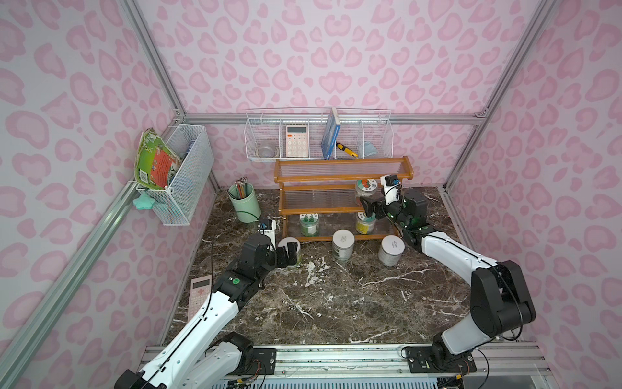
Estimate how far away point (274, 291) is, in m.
0.894
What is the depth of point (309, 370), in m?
0.735
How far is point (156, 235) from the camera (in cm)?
84.1
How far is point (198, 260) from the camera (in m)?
0.978
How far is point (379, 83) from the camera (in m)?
0.895
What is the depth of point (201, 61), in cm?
82.6
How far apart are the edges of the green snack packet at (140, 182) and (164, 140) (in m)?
0.174
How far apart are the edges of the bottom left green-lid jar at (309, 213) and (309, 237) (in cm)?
10.6
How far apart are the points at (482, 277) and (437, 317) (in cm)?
46.1
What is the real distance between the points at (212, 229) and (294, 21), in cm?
85.2
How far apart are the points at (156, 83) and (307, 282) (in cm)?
87.6
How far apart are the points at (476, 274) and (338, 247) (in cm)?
50.3
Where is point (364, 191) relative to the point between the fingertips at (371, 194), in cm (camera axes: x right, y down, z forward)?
-2.1, -1.0, 1.5
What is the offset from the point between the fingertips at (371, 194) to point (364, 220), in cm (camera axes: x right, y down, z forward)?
-0.6, 10.2, 9.6
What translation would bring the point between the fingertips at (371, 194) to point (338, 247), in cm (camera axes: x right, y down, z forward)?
-11.7, 19.8, 3.4
